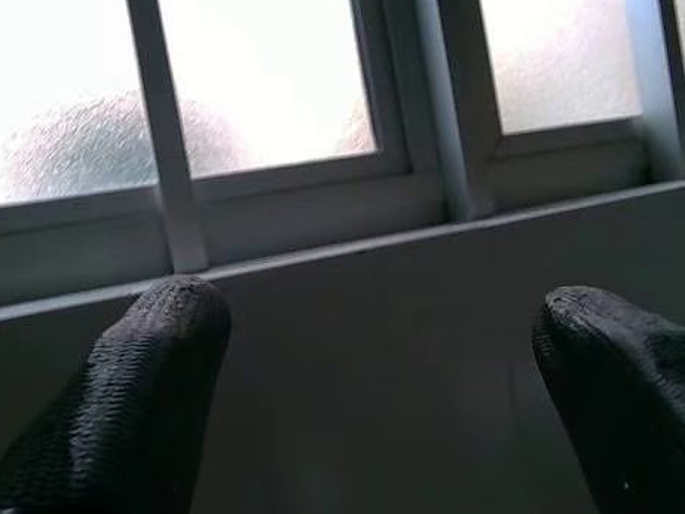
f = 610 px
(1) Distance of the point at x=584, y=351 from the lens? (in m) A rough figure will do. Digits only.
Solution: 0.09
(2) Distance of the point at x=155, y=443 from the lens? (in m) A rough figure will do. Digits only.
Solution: 0.07
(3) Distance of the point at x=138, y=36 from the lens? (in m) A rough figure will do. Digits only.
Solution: 0.36
